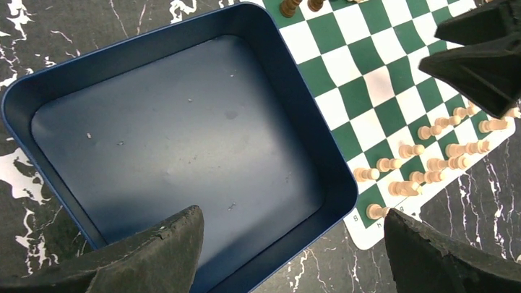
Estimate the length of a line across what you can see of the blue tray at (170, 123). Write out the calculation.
Actual span ≈ 18.9 cm
Opposite edges: (118, 43), (278, 267)
Span in the image = √((278 − 118)² + (267 − 43)²) = 275 px
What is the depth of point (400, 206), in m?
0.359
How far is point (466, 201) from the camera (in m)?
0.411
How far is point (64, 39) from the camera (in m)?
0.226
